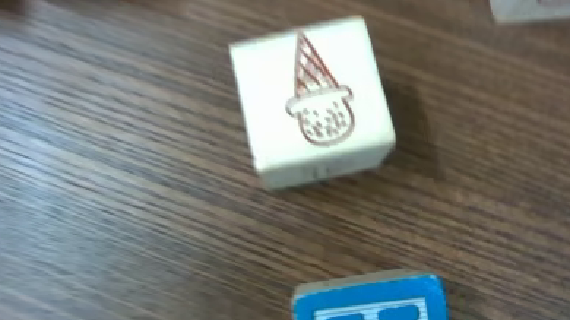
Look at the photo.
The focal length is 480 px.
**Question:** From this vantage point, how far off is point (407,212)? Answer in centimetres.
**Answer:** Approximately 13.1 centimeters.

**Question:** From the camera, how far is point (307,173)? Answer in centimetres.
**Answer:** Approximately 11.8 centimeters.

**Question:** depth from camera for point (554,227)
Answer in centimetres.
**Answer:** Approximately 12.8 centimeters.

**Question:** Estimate, in the real 3D scene, the distance from point (554,227) to point (407,212). Answer in centimetres.
**Answer:** Approximately 4.0 centimeters.

**Question:** Work out how far point (116,149) is from the camera's viewpoint. Answer in centimetres.
**Answer:** Approximately 13.7 centimeters.

